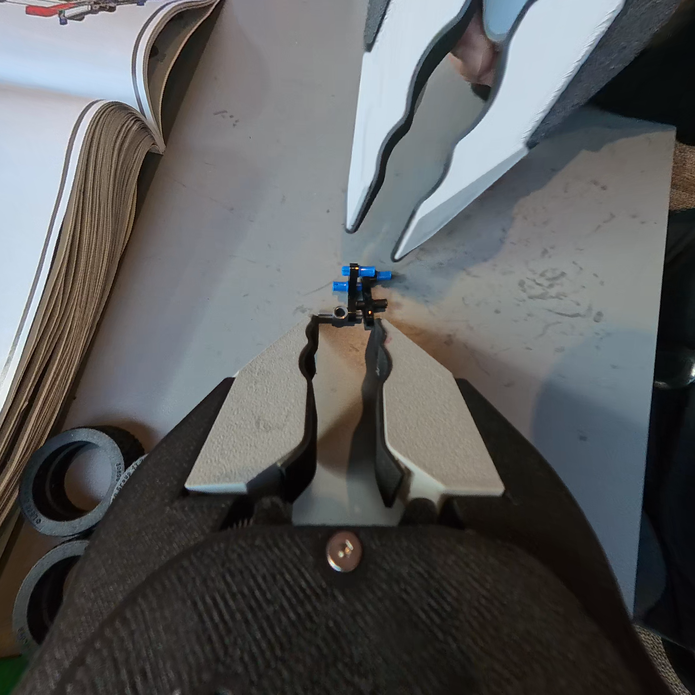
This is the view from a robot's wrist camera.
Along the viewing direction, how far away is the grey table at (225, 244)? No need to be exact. ~16 centimetres
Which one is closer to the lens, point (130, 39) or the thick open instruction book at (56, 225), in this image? the thick open instruction book at (56, 225)
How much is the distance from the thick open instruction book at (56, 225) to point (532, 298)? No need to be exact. ~23 centimetres
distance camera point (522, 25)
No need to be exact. ~9 centimetres
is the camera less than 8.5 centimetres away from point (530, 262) no
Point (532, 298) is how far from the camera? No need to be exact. ~16 centimetres
